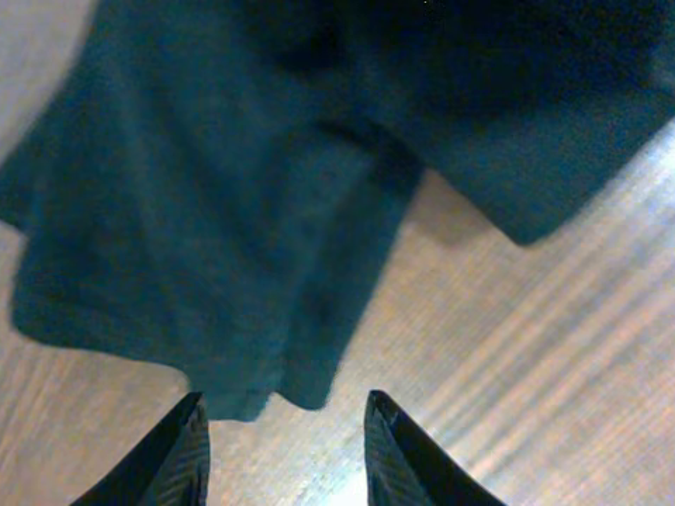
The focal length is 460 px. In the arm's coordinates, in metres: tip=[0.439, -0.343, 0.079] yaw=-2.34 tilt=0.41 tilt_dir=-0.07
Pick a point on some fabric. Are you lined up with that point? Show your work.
Fabric: at (201, 184)
Going straight down, the gripper lands at: (342, 317)
Error right in the image ≈ -0.049 m
Error up in the image ≈ 0.047 m
Image right, in the arm's axes = (cos(yaw), sin(yaw)) = (cos(-2.34), sin(-2.34)) = (-0.696, -0.718)
Image up, in the arm's axes = (-sin(yaw), cos(yaw)) = (0.718, -0.696)
Move = error right * image right + error up * image up = -0.049 * (-0.696, -0.718) + 0.047 * (0.718, -0.696) = (0.068, 0.002) m
Goal = tip + move = (0.439, -0.343) + (0.068, 0.002) = (0.507, -0.341) m
Distance to move = sqrt(0.068^2 + 0.002^2) = 0.068 m
Lined up (within 0.02 m)? 0.068 >= 0.02, so no
